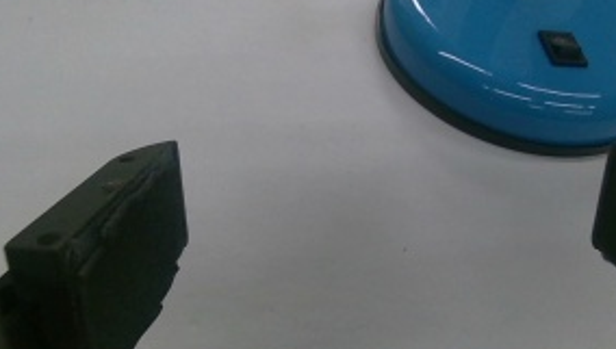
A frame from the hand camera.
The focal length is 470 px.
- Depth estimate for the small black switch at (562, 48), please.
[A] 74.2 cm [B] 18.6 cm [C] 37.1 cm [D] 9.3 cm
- [B]
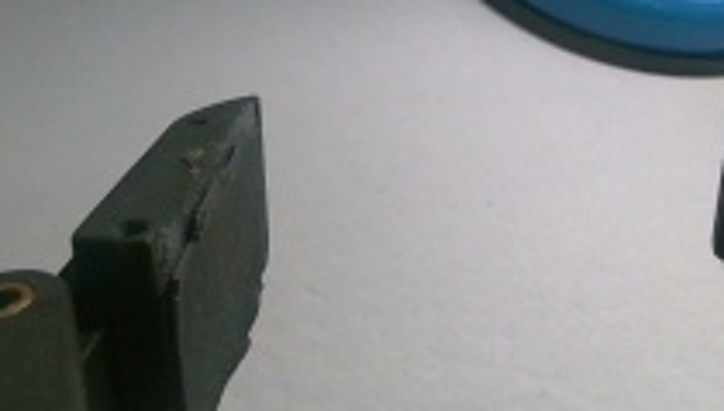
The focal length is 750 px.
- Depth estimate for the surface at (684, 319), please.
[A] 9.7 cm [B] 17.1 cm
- [B]
